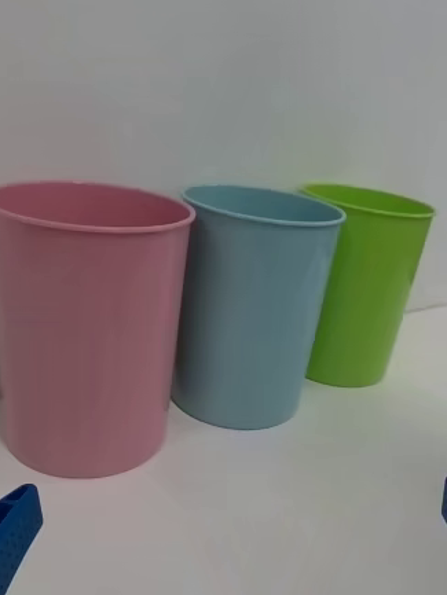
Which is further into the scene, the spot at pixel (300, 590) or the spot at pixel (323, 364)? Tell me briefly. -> I'd go with the spot at pixel (323, 364).
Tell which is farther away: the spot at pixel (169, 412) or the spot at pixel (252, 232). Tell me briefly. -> The spot at pixel (169, 412) is further.
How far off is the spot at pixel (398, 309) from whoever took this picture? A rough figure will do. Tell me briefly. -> 66 centimeters from the camera.
